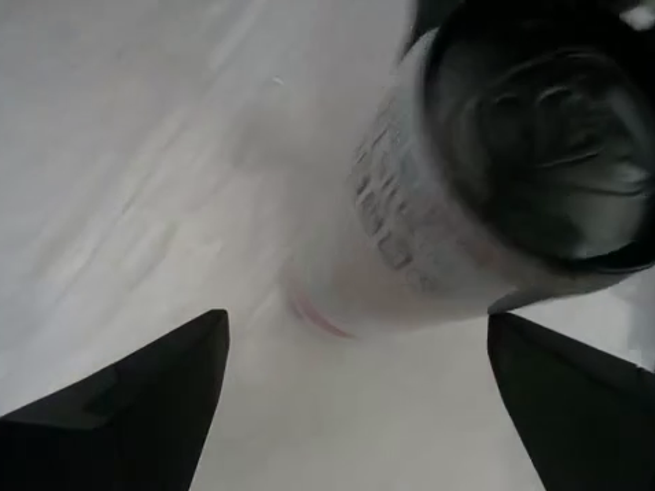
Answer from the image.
Operator: What's the distance to the spot at (138, 70) from the camera position?
Robot: 220 millimetres.
Operator: What's the range from the camera to the spot at (430, 220)?
Robot: 88 millimetres.
Operator: How far does the spot at (501, 43) lie from the point of view of this shot?
Robot: 89 millimetres.
Operator: Please give distance of the spot at (497, 198) from the spot at (501, 43).
Robot: 33 millimetres.
